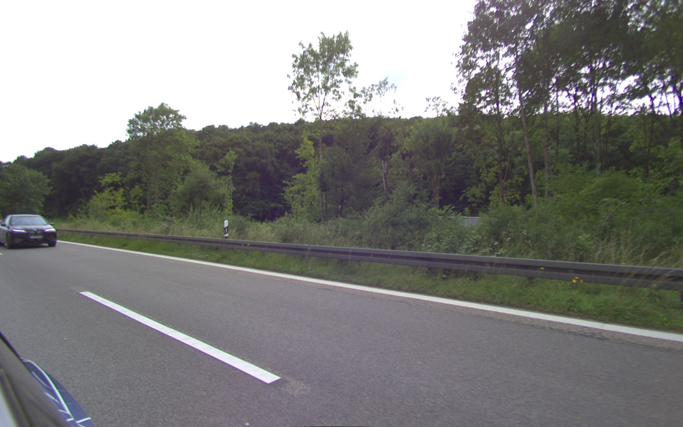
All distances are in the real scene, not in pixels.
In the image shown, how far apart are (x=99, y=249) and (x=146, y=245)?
10.9ft

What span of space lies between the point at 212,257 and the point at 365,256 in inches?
259

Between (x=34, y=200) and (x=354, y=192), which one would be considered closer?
(x=354, y=192)

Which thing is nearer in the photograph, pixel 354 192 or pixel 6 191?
pixel 354 192

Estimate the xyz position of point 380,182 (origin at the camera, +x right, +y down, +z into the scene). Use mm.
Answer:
(3490, -2277, 28123)

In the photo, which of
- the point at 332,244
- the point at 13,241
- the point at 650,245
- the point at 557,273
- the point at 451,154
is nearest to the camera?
the point at 557,273

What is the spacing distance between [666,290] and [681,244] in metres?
2.82

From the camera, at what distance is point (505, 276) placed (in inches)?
266

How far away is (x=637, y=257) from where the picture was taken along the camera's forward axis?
7.61m

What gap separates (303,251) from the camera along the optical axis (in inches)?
389

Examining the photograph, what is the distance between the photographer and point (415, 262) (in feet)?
24.5

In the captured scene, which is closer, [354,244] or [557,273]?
[557,273]

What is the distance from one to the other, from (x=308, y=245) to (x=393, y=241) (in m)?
2.67

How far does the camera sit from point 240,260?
1136 cm

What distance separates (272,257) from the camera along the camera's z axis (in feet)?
35.8

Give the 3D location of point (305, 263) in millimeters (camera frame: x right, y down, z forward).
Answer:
(-880, 1399, 10076)

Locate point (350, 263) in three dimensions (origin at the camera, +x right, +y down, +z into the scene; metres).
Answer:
(0.38, 1.27, 9.15)

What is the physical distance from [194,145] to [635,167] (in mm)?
55305

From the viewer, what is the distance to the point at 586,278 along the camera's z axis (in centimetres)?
557

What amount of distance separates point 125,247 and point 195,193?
84.1 ft

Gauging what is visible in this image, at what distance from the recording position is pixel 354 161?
93.9 ft

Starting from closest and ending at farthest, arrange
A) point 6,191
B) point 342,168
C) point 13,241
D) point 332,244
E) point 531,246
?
point 531,246 → point 332,244 → point 13,241 → point 342,168 → point 6,191

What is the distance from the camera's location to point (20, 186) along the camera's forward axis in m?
70.2
